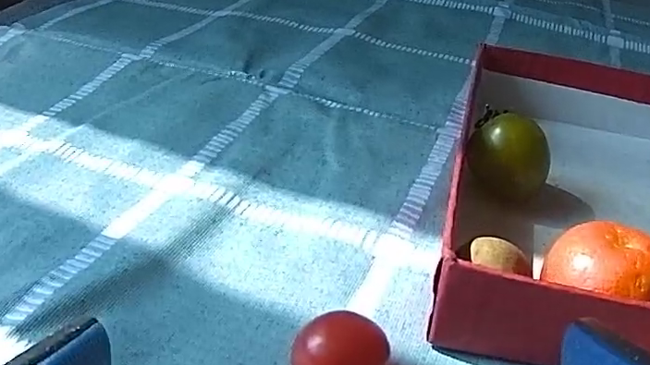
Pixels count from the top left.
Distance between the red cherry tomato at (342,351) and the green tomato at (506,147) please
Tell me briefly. Best guess: 12.1 cm.
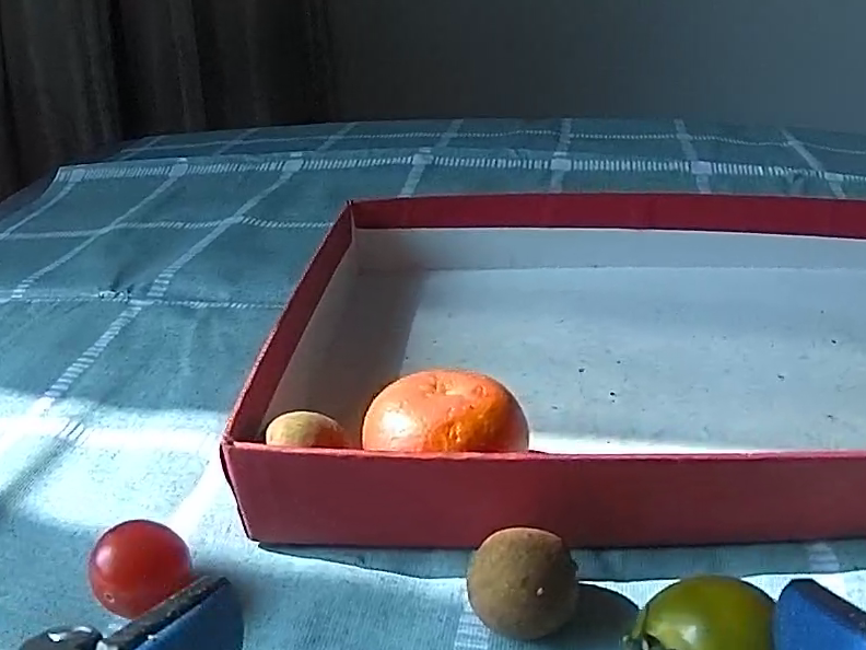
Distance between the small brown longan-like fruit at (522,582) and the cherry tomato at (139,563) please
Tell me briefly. Best guess: 9.2 cm.
